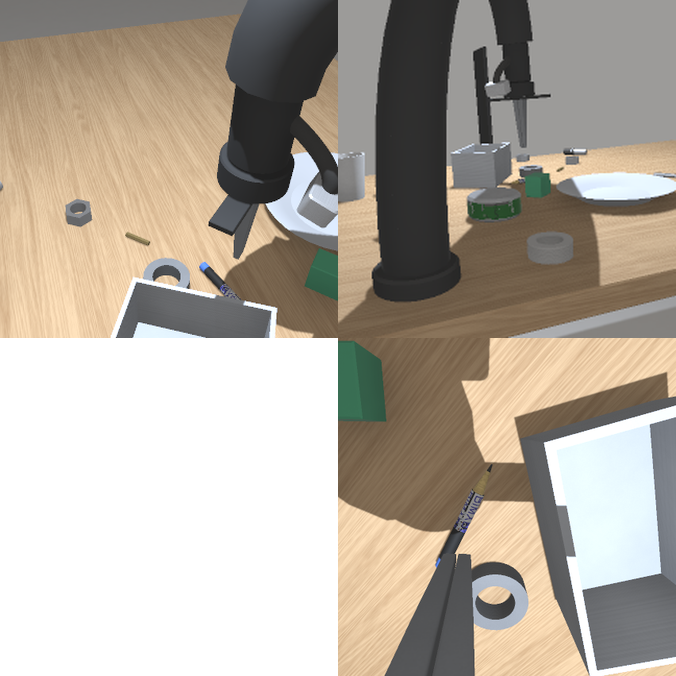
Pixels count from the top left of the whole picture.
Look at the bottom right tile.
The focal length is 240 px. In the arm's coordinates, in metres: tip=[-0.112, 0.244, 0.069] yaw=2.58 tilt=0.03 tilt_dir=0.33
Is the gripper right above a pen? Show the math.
Pen: at (466, 516)
Where the gripper would land: (466, 515)
Error right in the image ≈ 0.000 m
Error up in the image ≈ 0.000 m
Image right, in the arm's axes = (cos(yaw), sin(yaw)) = (cos(2.58), sin(2.58)) = (-0.846, 0.533)
Image up, in the arm's axes = (-sin(yaw), cos(yaw)) = (-0.533, -0.846)
Move = error right × image right + error up × image up = 0.000 × (-0.846, 0.533) + 0.000 × (-0.533, -0.846) = (0.000, 0.000) m
Goal = tip + move = (-0.112, 0.244) + (0.000, 0.000) = (-0.112, 0.244) m
Distance to move = √(0.000² + 0.000²) = 0.000 m
Lined up (within 0.02 m)? 0.000 < 0.02, so yes
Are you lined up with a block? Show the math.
Block: at (341, 381)
Where the gripper would land: (466, 515)
Error right in the image ≈ -0.066 m
Error up in the image ≈ 0.086 m
Image right, in the arm's axes = (cos(yaw), sin(yaw)) = (cos(2.58), sin(2.58)) = (-0.846, 0.533)
Image up, in the arm's axes = (-sin(yaw), cos(yaw)) = (-0.533, -0.846)
Move = error right × image right + error up × image up = -0.066 × (-0.846, 0.533) + 0.086 × (-0.533, -0.846) = (0.010, -0.108) m
Goal = tip + move = (-0.112, 0.244) + (0.010, -0.108) = (-0.102, 0.136) m
Distance to move = √(0.010² + (-0.108)²) = 0.108 m
Lined up (within 0.02 m)? 0.108 ≥ 0.02, so no
